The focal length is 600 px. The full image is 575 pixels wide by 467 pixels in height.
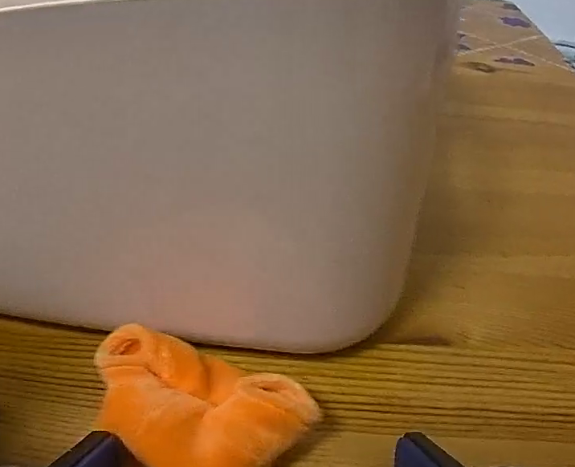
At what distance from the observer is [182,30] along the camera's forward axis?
0.12m

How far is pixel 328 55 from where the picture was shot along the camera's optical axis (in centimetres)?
11.7

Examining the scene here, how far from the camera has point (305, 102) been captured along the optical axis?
125 millimetres

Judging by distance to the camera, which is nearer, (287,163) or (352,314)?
(287,163)

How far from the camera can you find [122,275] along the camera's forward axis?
0.564 ft

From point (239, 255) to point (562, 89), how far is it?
32.3 cm

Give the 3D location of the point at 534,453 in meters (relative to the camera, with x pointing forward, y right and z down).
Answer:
(0.162, 0.076, 0.065)

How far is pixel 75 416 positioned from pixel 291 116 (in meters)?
0.12

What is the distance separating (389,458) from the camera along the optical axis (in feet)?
0.54

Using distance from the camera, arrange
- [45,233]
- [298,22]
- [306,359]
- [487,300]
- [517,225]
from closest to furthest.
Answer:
[298,22], [45,233], [306,359], [487,300], [517,225]

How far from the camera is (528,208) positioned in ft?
0.87

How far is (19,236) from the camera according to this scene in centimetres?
16.8

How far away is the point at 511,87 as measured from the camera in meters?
0.38

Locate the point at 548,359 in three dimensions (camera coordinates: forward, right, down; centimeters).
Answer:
(19.1, 9.1, 4.2)

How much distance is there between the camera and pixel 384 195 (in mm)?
145

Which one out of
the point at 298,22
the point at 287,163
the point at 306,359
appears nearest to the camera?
the point at 298,22

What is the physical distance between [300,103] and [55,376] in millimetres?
127

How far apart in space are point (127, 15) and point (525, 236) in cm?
19.5

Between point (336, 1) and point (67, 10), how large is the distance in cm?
5.6

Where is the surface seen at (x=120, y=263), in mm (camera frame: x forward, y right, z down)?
(169, -48, 8)

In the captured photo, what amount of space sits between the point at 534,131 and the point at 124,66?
10.70 inches

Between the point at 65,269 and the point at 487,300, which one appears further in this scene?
the point at 487,300
